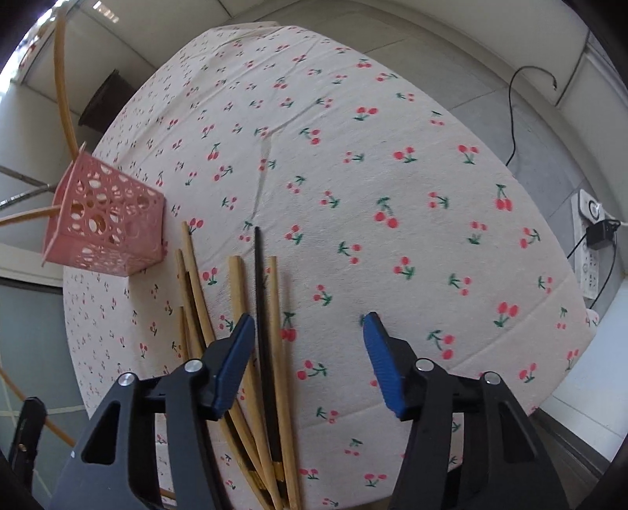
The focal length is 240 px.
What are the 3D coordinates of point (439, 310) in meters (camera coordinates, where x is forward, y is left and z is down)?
(0.113, -0.069, 0.027)

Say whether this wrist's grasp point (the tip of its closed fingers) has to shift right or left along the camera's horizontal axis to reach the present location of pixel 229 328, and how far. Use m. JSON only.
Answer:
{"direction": "left", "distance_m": 0.055}

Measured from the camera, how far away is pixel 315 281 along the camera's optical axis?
0.452ft

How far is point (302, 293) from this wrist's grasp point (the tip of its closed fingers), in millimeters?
20

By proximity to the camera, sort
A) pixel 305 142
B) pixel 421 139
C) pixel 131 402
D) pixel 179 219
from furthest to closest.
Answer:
pixel 179 219 > pixel 305 142 > pixel 421 139 > pixel 131 402

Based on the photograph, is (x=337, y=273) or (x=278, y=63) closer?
(x=337, y=273)

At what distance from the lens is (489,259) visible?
10.8 cm

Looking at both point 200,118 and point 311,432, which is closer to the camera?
point 311,432

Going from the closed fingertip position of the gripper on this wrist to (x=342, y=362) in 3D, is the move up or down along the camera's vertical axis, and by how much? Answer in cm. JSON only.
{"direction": "down", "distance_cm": 2.1}

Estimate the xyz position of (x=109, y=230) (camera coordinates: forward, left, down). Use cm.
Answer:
(13.0, 14.6, -2.1)

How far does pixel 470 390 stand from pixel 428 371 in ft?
0.064

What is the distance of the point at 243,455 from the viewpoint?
0.129 meters

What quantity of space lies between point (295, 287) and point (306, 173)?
0.073 meters

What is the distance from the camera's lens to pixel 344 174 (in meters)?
0.143

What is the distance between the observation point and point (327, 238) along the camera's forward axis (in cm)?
13.9

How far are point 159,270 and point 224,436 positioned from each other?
146 mm

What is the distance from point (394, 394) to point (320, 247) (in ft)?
0.298

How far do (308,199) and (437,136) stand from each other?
0.316 ft

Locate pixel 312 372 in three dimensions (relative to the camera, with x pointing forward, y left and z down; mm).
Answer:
(129, -2, 65)

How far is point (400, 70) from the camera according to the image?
1.399ft

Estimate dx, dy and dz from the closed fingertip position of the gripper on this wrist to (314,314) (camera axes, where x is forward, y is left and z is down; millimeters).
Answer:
(6, -2, -5)

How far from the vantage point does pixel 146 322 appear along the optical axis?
180mm

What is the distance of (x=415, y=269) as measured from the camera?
12.1 centimetres

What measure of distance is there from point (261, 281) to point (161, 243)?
11.1cm

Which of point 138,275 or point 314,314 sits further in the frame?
point 138,275

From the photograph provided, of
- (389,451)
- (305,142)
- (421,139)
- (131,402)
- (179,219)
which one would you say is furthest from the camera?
(179,219)

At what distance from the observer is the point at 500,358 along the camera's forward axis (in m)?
0.096
